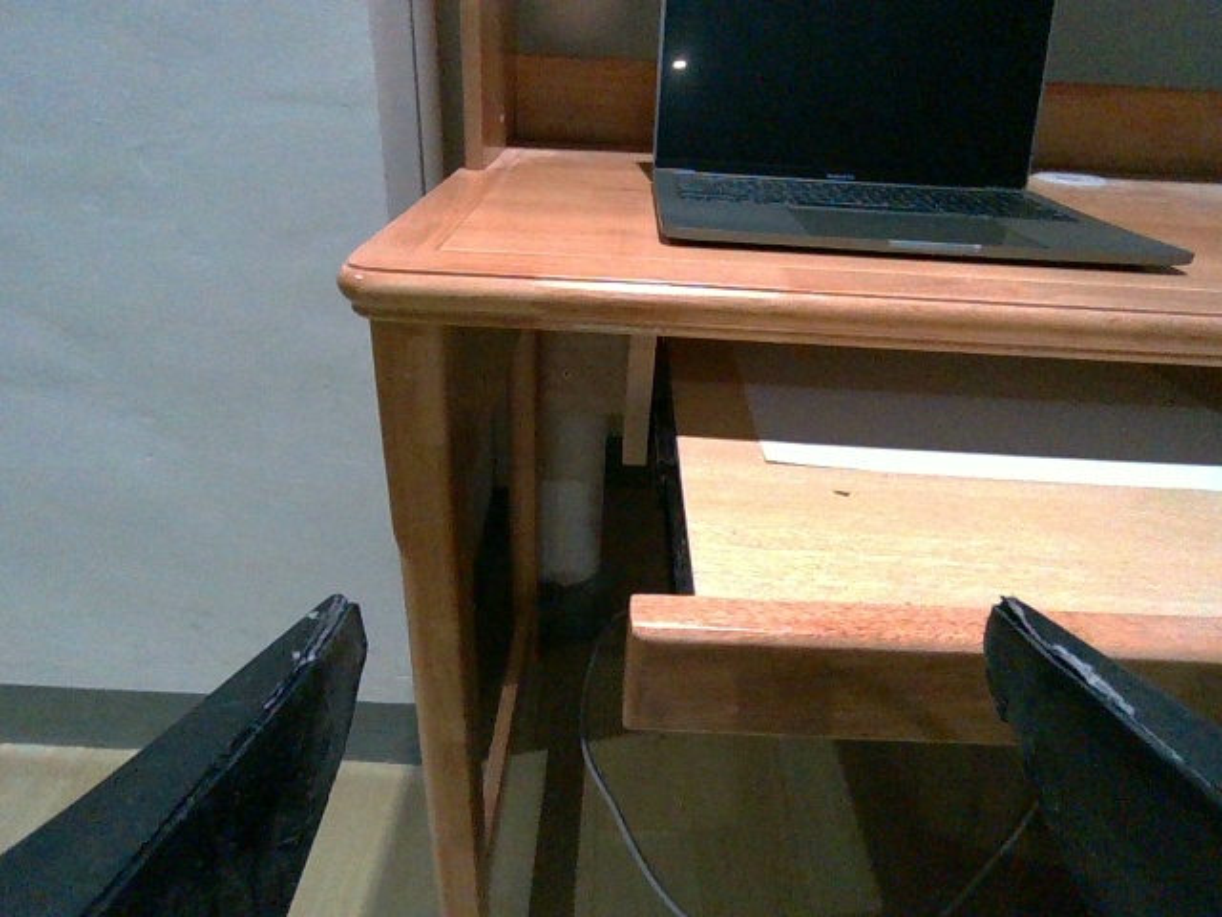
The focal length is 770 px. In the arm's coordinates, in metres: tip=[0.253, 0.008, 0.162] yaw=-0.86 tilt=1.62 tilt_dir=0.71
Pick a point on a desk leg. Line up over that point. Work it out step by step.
Desk leg: pixel (430, 633)
Spot straight below the gripper: below the picture
Gap right in the picture ≈ -0.114 m
Gap up in the picture ≈ 0.306 m
Picture right, in the arm's axes = (cos(yaw), sin(yaw)) = (cos(-0.86), sin(-0.86)) = (0.652, -0.758)
Picture up, in the arm's axes = (-sin(yaw), cos(yaw)) = (0.758, 0.652)
Move = gap right × picture right + gap up × picture up = -0.114 × (0.652, -0.758) + 0.306 × (0.758, 0.652) = (0.158, 0.286) m
New position = tip + move = (0.253, 0.008) + (0.158, 0.286) = (0.411, 0.294) m
Distance to move = √(0.158² + 0.286²) = 0.327 m
Lined up before the move (within 0.02 m)? 0.327 ≥ 0.02, so no
